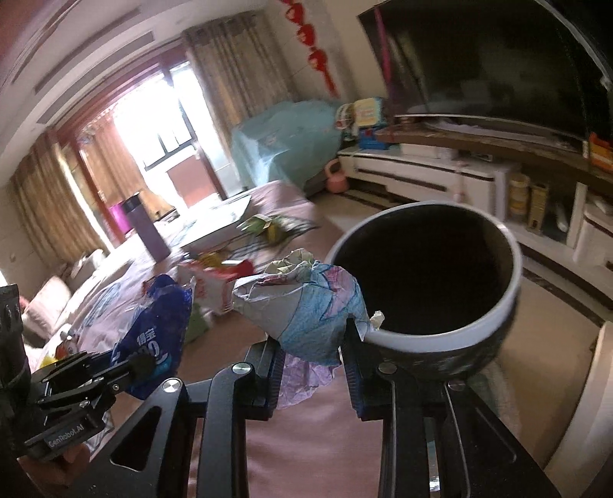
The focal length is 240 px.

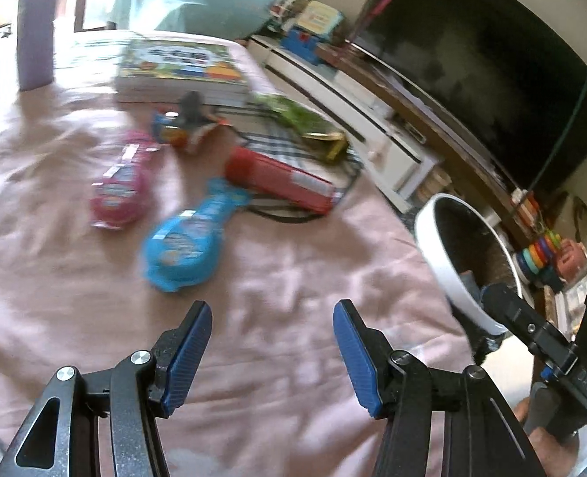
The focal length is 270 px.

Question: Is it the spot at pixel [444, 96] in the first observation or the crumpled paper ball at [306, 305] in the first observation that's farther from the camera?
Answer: the spot at pixel [444, 96] in the first observation

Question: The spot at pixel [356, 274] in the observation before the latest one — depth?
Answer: 27.3 cm

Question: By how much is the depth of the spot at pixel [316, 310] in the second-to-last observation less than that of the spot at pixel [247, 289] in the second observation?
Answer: 7.7 cm

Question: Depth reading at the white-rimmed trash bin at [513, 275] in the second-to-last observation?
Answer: 14.5 cm

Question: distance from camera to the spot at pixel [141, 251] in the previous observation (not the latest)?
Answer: 69.4 cm

